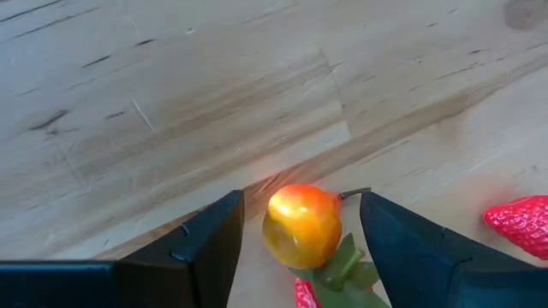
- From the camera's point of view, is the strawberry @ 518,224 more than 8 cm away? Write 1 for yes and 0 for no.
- 1
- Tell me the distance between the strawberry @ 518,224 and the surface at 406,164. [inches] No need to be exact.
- Straight line: 3 in.
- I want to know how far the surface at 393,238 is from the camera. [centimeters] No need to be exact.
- It's roughly 8 cm from the lens.
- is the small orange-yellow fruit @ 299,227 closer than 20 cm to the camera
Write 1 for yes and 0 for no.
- 1
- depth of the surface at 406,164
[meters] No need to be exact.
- 0.13 m.
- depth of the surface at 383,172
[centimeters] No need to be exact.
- Approximately 13 cm.
